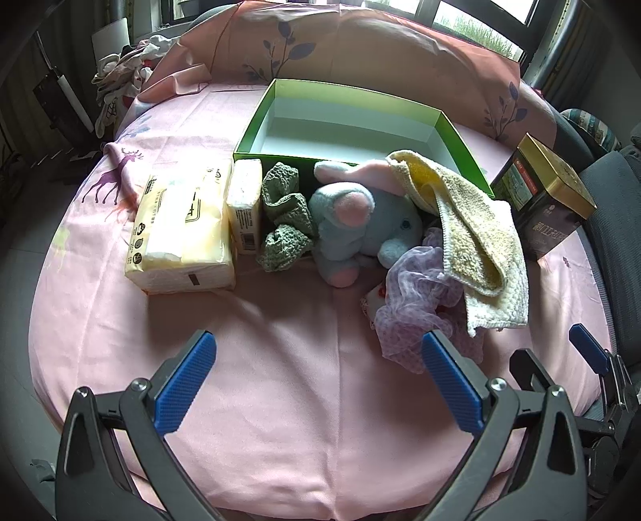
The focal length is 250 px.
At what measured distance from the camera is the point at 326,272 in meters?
0.210

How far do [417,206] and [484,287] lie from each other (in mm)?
90

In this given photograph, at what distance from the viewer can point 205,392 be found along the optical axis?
6.19 inches

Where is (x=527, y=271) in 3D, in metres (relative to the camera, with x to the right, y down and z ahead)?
(0.304, 0.014, 0.268)

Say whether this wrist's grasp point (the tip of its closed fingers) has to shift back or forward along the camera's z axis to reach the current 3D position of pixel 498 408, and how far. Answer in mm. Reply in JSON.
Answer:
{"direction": "back", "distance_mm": 78}

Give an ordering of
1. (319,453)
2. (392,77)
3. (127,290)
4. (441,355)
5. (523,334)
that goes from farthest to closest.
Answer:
(392,77) > (523,334) > (127,290) > (319,453) > (441,355)

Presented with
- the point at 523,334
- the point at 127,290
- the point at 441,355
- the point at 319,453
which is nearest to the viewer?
the point at 441,355

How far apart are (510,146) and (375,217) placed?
2.163 feet

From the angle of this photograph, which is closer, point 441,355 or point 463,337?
point 441,355

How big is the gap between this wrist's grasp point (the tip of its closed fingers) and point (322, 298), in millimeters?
80

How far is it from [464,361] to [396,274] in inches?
3.12

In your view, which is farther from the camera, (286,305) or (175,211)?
(286,305)

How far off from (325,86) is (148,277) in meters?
0.336

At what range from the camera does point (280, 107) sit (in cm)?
32.9

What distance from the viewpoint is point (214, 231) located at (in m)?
0.175

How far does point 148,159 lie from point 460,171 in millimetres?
440

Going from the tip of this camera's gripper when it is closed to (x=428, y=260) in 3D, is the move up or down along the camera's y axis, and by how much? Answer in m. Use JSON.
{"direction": "up", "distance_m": 0.036}

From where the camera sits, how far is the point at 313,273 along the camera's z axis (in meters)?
0.222

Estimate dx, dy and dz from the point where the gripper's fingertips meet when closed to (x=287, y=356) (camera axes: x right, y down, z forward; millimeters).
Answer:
(-26, 39, 52)

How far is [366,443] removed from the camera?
0.153 meters

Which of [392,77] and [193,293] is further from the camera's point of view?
[392,77]

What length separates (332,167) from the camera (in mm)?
182

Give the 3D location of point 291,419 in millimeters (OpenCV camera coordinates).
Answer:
(-22, 119, 158)

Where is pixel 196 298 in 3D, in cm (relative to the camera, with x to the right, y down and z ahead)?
(-11.0, 3.2, 19.5)

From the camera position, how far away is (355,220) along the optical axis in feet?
0.540

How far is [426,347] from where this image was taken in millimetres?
103

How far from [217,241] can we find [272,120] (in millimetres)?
268
